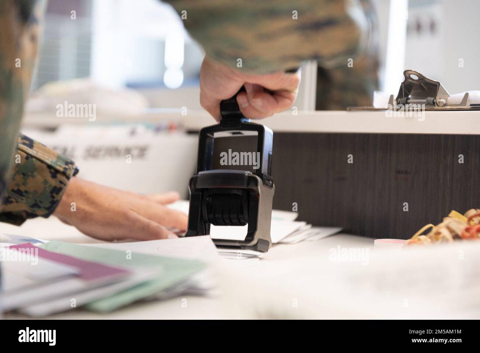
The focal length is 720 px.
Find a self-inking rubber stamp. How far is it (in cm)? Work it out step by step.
Position in the image: (233, 181)
Endpoints: (233, 96), (233, 246)
Span in the image = 246 - 96 = 150 px
Actual span ≈ 15.7 cm
Depth = focal length * actual span / span in the image = 720 * 15.7 / 150 = 75.4 cm
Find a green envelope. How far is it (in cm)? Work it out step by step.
Position in the image: (126, 261)
Endpoints: (39, 247), (203, 268)
Span in the image = sqrt((203 - 39)^2 + (268 - 247)^2) = 165 px
Actual span ≈ 13.4 cm
Depth = focal length * actual span / span in the image = 720 * 13.4 / 165 = 58.5 cm
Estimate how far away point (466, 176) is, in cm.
86.4
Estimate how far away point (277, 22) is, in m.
0.377
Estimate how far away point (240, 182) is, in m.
0.729
